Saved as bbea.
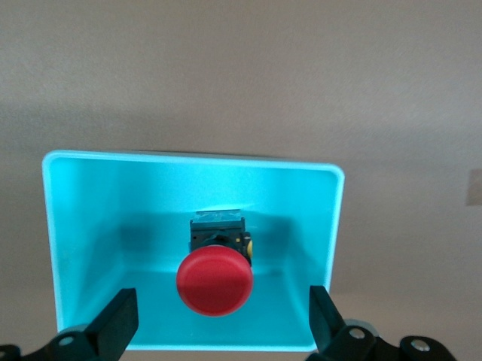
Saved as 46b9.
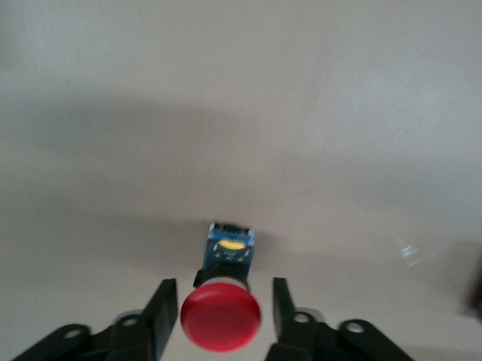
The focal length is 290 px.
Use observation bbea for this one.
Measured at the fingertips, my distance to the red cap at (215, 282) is 0.9 in.
